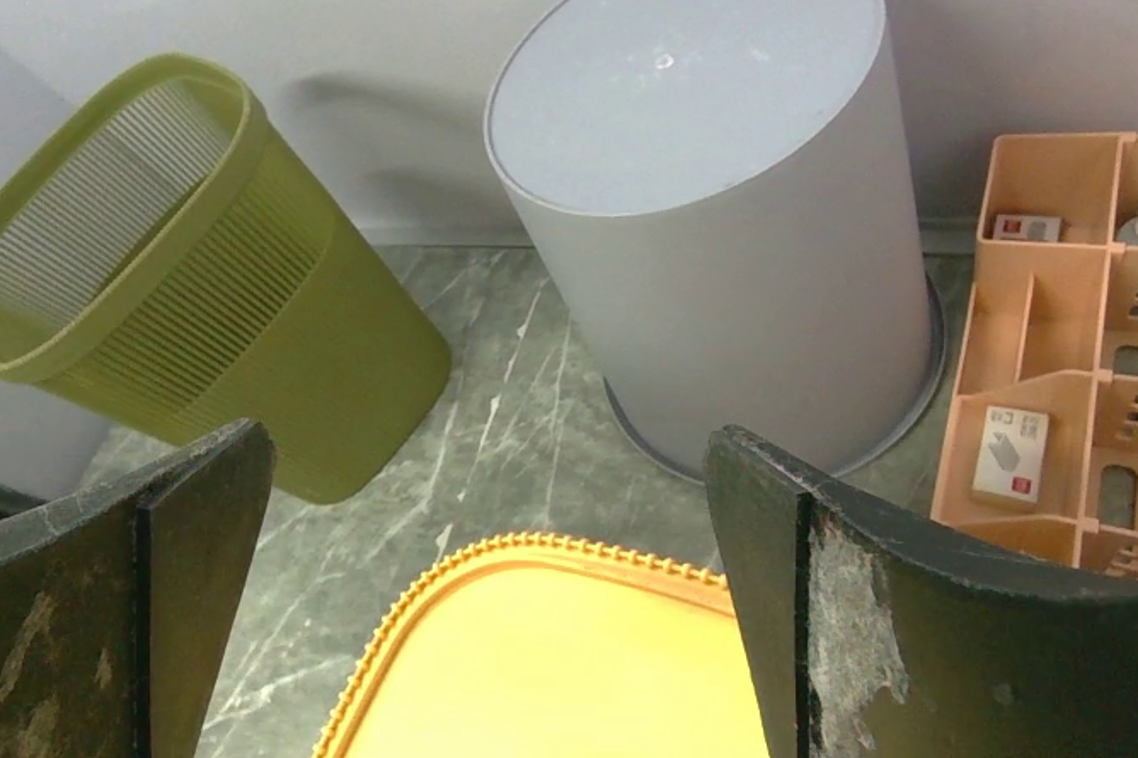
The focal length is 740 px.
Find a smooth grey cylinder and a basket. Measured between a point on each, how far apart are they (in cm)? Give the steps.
Smooth grey cylinder: at (695, 123), depth ≈ 32.6 cm
Basket: at (169, 288), depth ≈ 43.5 cm
Gap across the image ≈ 29.1 cm
Depth gap = 43.5 - 32.6 = 10.9 cm
Straight-line distance = √(gap across the image² + depth gap²) = √(29.1² + 10.9²) = 31.1 cm
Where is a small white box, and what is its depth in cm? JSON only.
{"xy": [1016, 430], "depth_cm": 41.5}
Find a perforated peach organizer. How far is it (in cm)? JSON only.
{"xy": [1096, 314], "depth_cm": 39.2}
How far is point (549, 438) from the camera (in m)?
0.60
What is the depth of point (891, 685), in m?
0.08
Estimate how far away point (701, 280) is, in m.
0.34
